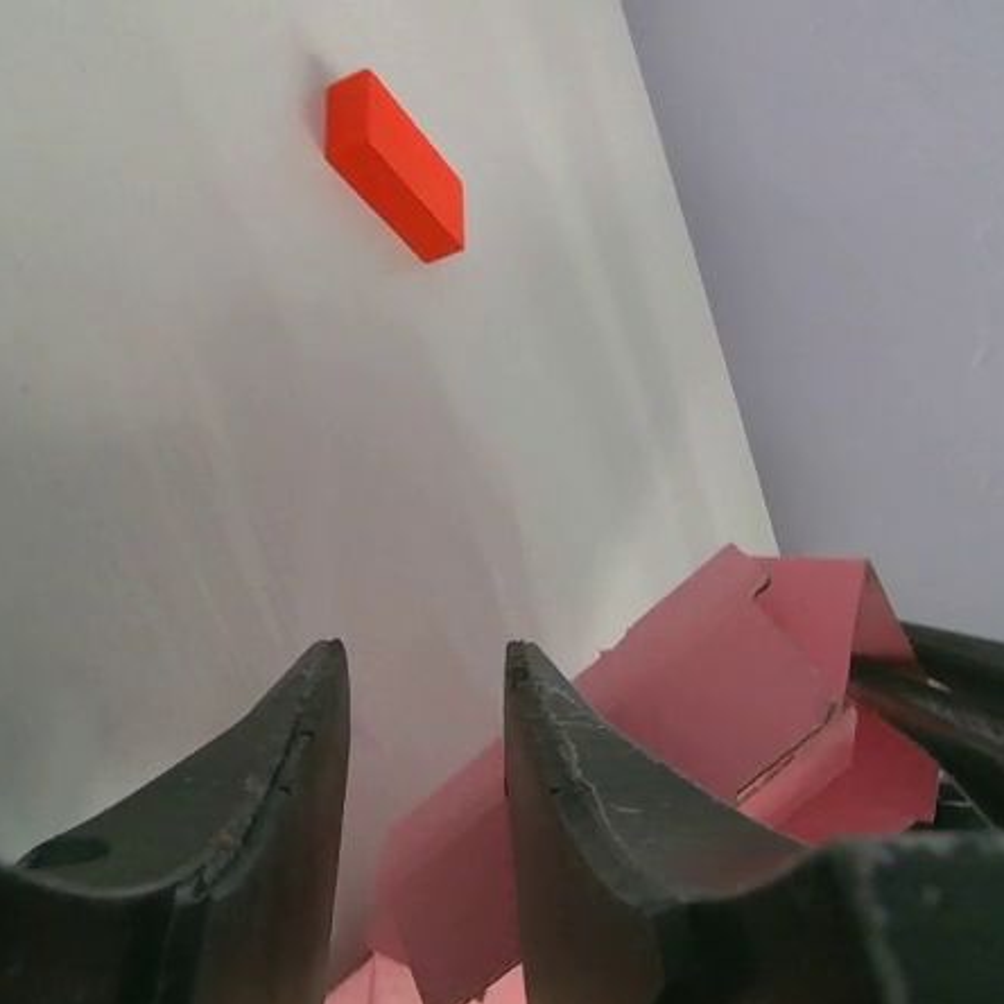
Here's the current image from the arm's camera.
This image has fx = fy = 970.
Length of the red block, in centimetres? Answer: approx. 5.6 centimeters
